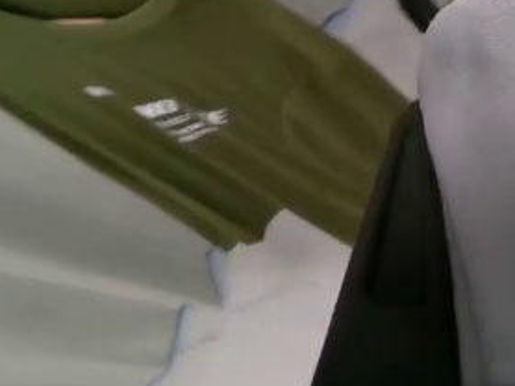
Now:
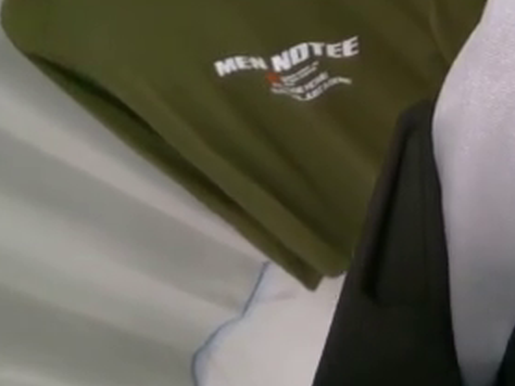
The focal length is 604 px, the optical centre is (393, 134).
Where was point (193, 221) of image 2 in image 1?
[90, 286]
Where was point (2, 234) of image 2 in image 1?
out of view
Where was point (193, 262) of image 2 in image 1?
[100, 329]
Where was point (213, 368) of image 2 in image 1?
out of view
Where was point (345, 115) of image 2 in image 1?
[231, 150]
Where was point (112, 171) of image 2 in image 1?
out of view
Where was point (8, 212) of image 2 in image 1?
out of view
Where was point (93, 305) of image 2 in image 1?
out of view
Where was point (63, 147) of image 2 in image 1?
out of view
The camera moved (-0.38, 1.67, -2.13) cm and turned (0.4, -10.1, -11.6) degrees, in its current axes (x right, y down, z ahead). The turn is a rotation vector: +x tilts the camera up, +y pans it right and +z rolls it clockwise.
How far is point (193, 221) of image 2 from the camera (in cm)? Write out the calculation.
In image 1: (90, 286)
Lens distortion: small
Without the rotation = (90, 286) rotated by (-0.4, 10.1, 11.6) degrees = (190, 230)
Disparity in y = 230 − 221 = 9 px, too small to triangulate
Depth by eye ≈ 129.5 cm
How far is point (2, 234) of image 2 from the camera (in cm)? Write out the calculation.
In image 1: out of view, so can't triangulate
Depth by eye ≈ 104.2 cm
